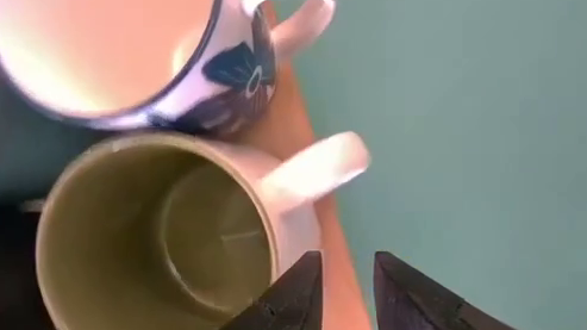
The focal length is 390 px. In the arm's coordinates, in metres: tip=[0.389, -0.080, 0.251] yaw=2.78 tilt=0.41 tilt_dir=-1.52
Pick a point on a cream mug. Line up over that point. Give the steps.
Cream mug: at (179, 220)
Spot straight below the gripper: (371, 226)
Error right in the image ≈ -0.095 m
Error up in the image ≈ 0.010 m
Image right, in the arm's axes = (cos(yaw), sin(yaw)) = (cos(2.78), sin(2.78)) = (-0.935, 0.354)
Image up, in the arm's axes = (-sin(yaw), cos(yaw)) = (-0.354, -0.935)
Move = error right × image right + error up × image up = -0.095 × (-0.935, 0.354) + 0.010 × (-0.354, -0.935) = (0.085, -0.043) m
Goal = tip + move = (0.389, -0.080) + (0.085, -0.043) = (0.474, -0.123) m
Length of the move = √(0.085² + (-0.043)²) = 0.095 m
Lined up before the move (within 0.02 m)? 0.095 ≥ 0.02, so no
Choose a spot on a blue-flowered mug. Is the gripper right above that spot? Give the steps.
Blue-flowered mug: at (88, 63)
Spot straight below the gripper: (371, 226)
Error right in the image ≈ -0.087 m
Error up in the image ≈ 0.066 m
Image right, in the arm's axes = (cos(yaw), sin(yaw)) = (cos(2.78), sin(2.78)) = (-0.935, 0.354)
Image up, in the arm's axes = (-sin(yaw), cos(yaw)) = (-0.354, -0.935)
Move = error right × image right + error up × image up = -0.087 × (-0.935, 0.354) + 0.066 × (-0.354, -0.935) = (0.058, -0.093) m
Goal = tip + move = (0.389, -0.080) + (0.058, -0.093) = (0.447, -0.173) m
Length of the move = √(0.058² + (-0.093)²) = 0.110 m
Lined up (within 0.02 m)? 0.110 ≥ 0.02, so no
